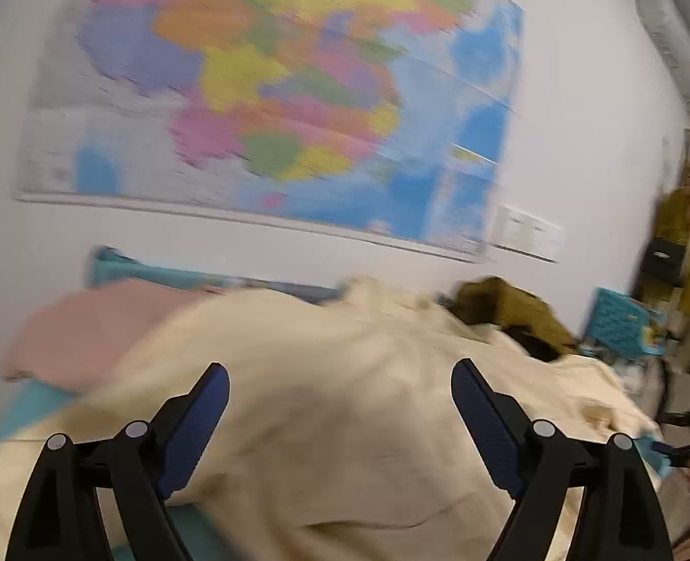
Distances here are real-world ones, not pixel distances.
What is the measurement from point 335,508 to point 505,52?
808 millimetres

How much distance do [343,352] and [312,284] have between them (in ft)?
0.649

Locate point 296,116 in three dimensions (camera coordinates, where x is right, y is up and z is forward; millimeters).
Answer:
(-75, 259, 448)

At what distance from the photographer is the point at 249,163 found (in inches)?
18.04

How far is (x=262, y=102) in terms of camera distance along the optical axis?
0.425m

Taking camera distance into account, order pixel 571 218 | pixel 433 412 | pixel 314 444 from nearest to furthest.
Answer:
pixel 314 444 < pixel 433 412 < pixel 571 218

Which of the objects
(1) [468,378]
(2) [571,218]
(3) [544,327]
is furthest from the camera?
(2) [571,218]

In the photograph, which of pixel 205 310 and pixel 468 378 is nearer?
pixel 468 378

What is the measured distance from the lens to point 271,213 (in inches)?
19.52

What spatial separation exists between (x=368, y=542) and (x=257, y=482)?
0.322 ft

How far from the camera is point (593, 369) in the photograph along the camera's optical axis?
1.604 ft

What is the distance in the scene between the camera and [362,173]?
0.507 meters

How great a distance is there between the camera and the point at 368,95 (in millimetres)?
461

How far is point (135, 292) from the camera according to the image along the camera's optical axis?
393 mm

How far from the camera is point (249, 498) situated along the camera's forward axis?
0.191m

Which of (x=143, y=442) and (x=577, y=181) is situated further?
(x=577, y=181)

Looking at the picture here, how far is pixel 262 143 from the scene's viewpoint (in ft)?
1.481

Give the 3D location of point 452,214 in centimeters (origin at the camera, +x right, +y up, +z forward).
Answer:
(20.8, 12.6, 57.5)

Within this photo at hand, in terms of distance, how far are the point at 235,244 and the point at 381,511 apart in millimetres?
437

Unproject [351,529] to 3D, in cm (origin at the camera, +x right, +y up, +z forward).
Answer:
(0.6, -18.4, 18.0)

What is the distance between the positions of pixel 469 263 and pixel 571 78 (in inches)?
23.98

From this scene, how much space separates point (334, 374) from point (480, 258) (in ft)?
1.444

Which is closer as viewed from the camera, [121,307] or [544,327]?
[121,307]
